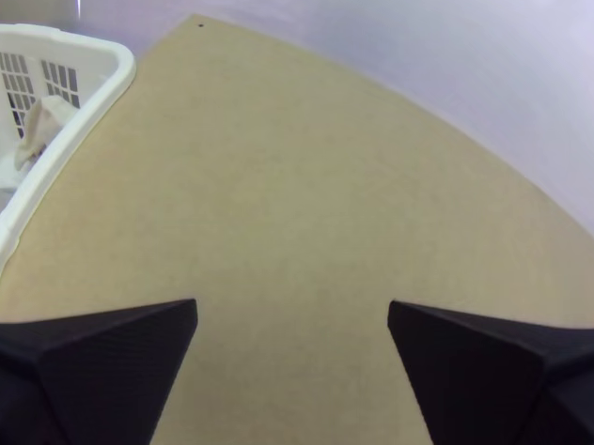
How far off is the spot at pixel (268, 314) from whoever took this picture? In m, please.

0.221 m.

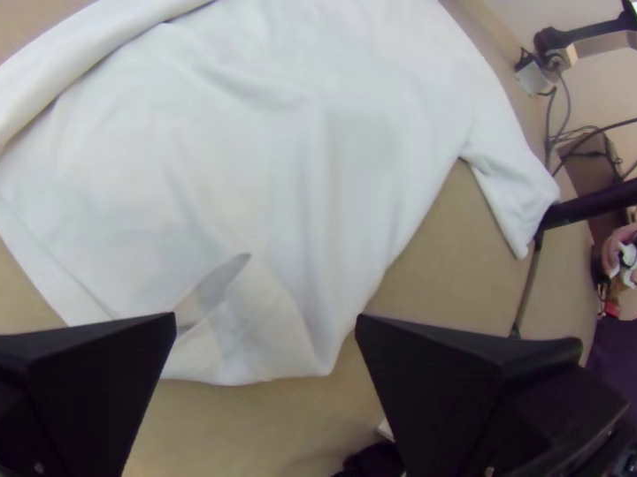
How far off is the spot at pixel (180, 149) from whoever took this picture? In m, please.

0.186 m.

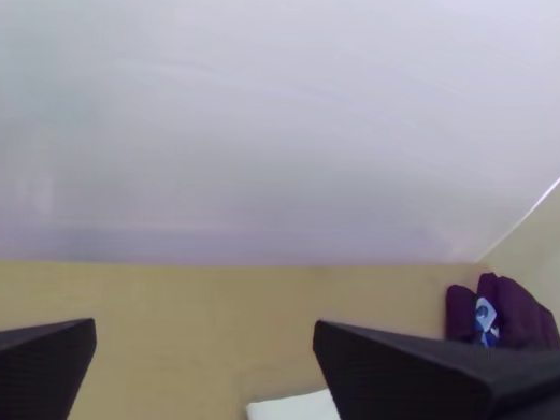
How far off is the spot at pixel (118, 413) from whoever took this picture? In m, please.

0.358 m.

